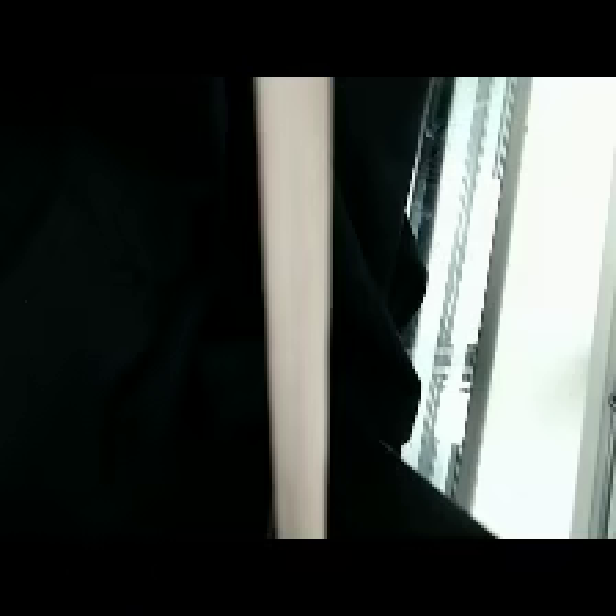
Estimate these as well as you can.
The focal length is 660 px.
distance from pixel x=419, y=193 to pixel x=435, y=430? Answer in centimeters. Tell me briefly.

Somewhere around 12.6 centimetres.

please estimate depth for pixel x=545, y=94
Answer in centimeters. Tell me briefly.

Roughly 37.9 centimetres.

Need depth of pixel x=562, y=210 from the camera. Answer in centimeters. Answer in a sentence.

It's 37.3 centimetres away.

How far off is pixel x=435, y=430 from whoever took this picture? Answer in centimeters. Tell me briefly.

Close to 34.1 centimetres.

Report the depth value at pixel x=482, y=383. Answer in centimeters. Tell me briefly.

Maybe 34.9 centimetres.

